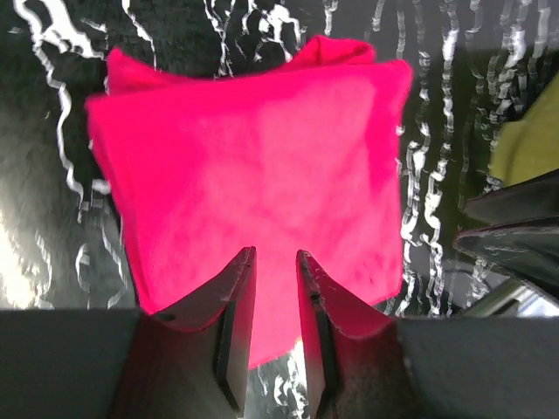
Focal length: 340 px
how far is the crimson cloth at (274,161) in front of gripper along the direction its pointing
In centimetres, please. 8.7 centimetres.
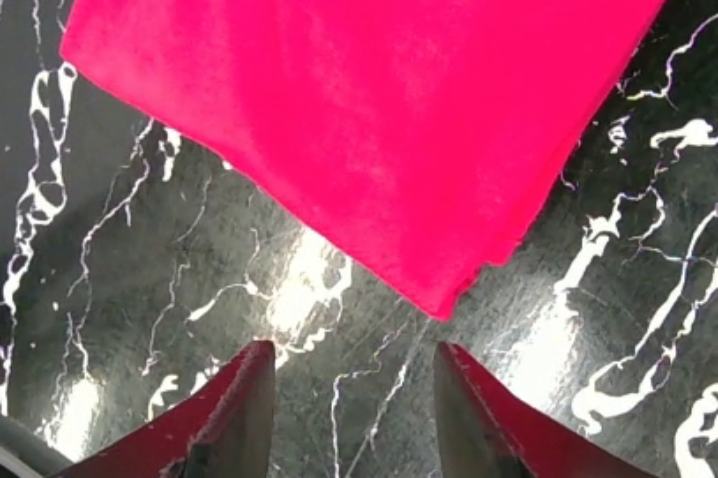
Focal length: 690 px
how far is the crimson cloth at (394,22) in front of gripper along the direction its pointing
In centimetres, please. 15.0 centimetres.
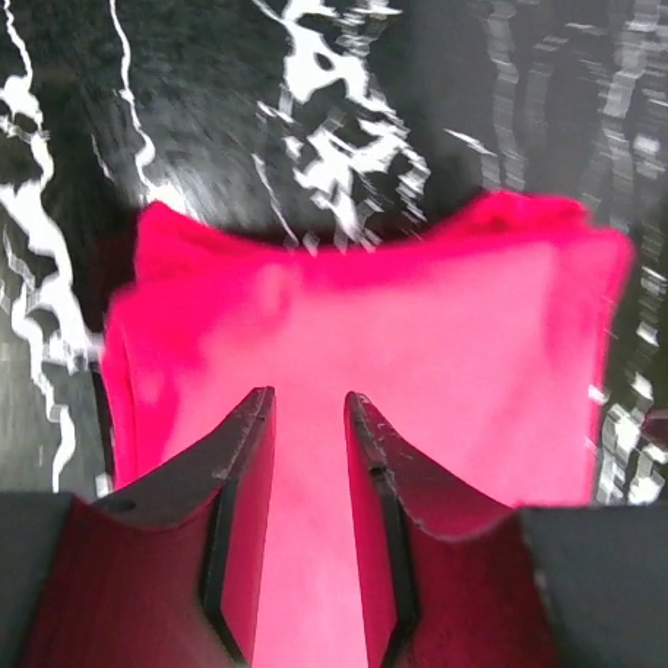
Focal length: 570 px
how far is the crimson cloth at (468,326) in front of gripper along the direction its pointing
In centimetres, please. 6.3 centimetres.
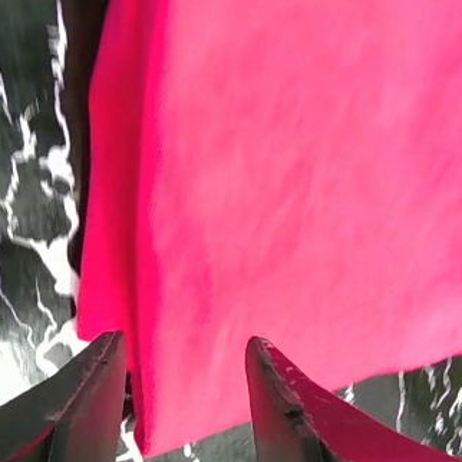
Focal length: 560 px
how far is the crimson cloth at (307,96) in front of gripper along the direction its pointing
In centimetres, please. 8.8 centimetres.
